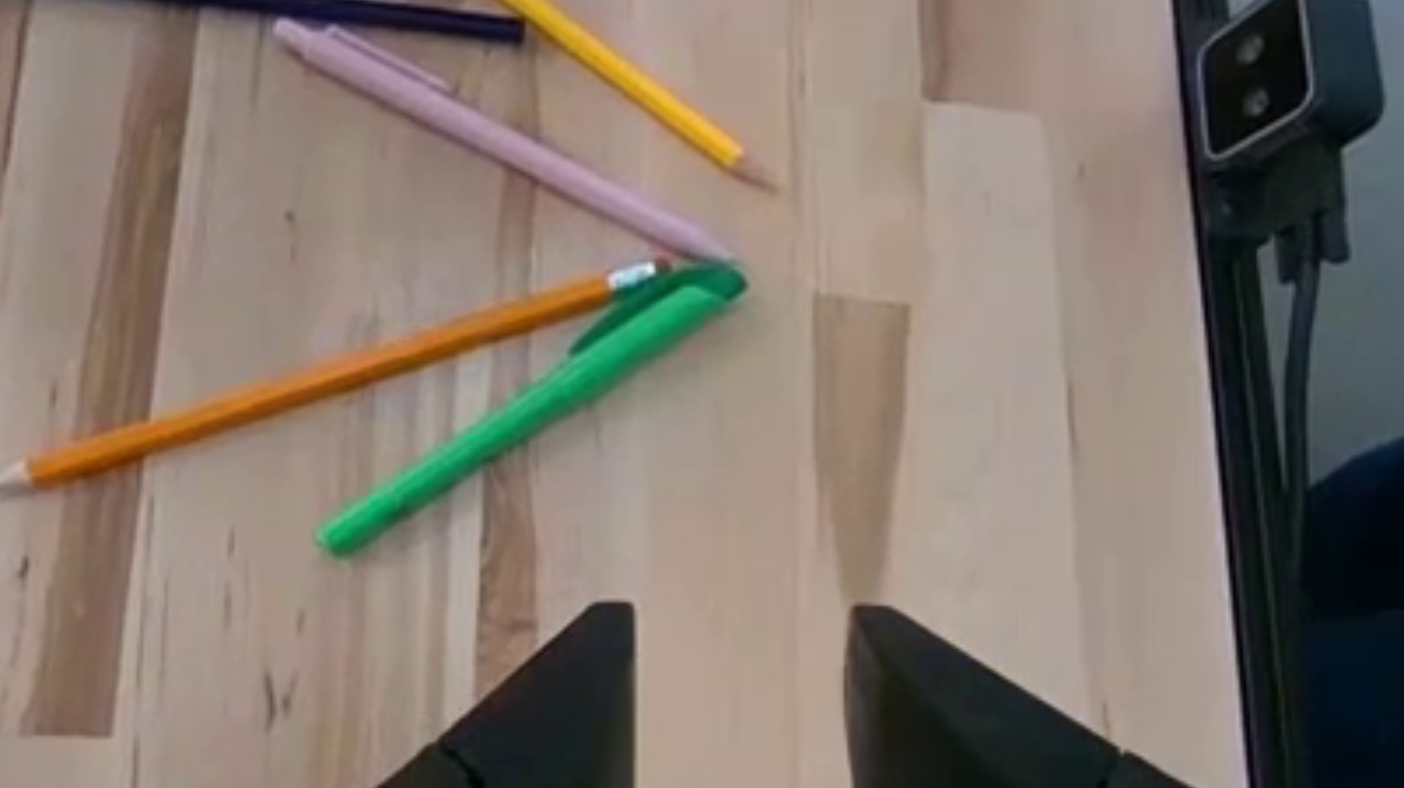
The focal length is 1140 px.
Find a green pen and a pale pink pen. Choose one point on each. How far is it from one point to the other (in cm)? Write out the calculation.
Green pen: at (684, 299), depth ~ 32.6 cm
Pale pink pen: at (334, 50), depth ~ 32.8 cm
Offset in the image plane ~ 12.5 cm
Depth offset = 32.8 - 32.6 = 0.2 cm
Straight-line distance = sqrt(offset in the image plane**2 + depth offset**2) = sqrt(12.5**2 + 0.2**2) = 12.5 cm
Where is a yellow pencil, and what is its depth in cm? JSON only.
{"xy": [666, 117], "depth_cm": 34.6}
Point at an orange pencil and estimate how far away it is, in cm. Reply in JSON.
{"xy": [152, 436], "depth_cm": 29.6}
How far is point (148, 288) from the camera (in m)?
0.308
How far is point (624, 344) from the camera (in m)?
0.321
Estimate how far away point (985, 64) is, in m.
0.377
